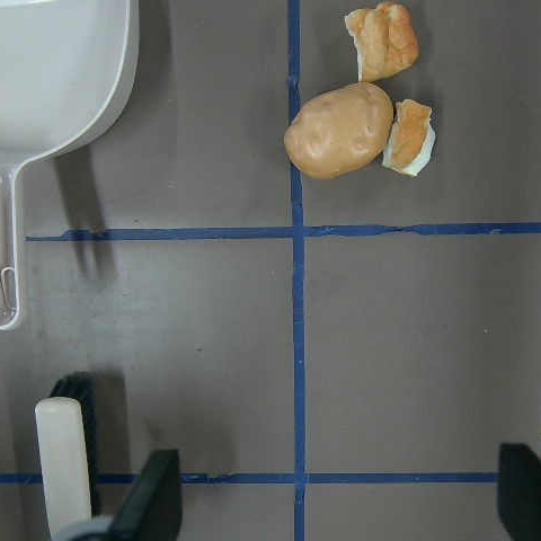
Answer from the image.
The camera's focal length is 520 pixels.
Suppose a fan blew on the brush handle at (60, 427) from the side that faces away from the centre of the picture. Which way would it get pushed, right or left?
right
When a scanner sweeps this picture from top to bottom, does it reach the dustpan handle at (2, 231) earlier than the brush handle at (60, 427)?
yes
